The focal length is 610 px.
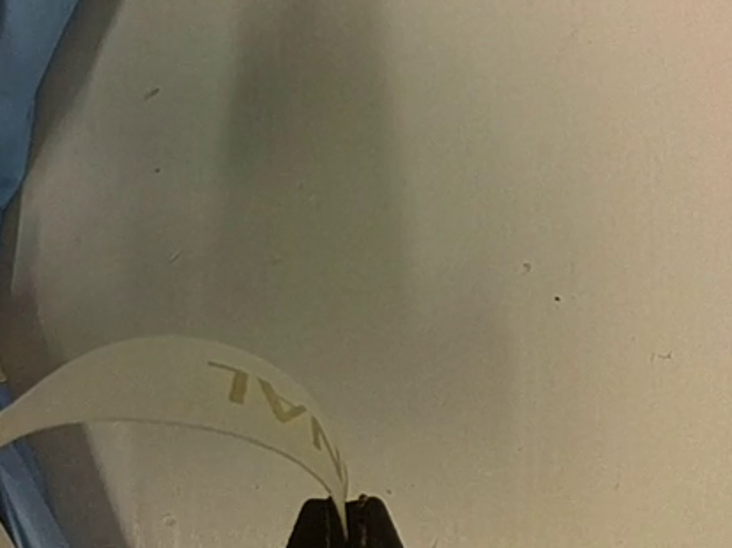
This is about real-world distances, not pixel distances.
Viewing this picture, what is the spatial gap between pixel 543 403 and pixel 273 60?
0.128m

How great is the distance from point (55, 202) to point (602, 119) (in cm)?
17.0

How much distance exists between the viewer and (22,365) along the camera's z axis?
0.531 feet

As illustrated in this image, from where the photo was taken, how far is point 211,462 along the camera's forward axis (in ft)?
0.534

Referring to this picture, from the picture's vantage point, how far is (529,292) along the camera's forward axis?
0.561 ft

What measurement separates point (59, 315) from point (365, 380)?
9.1 centimetres

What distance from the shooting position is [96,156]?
168 mm

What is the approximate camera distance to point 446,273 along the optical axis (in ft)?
0.559

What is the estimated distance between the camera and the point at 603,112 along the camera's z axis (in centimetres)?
17.7

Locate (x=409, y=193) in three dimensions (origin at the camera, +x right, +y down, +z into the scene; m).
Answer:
(0.012, -0.023, 0.172)

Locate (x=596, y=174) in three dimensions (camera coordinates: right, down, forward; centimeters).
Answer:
(7.0, -2.9, 17.5)

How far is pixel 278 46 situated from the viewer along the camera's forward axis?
17.3cm

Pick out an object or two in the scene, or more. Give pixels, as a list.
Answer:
- cream ribbon (214, 377)

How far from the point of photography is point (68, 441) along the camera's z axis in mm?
160

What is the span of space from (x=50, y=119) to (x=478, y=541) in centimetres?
18.1
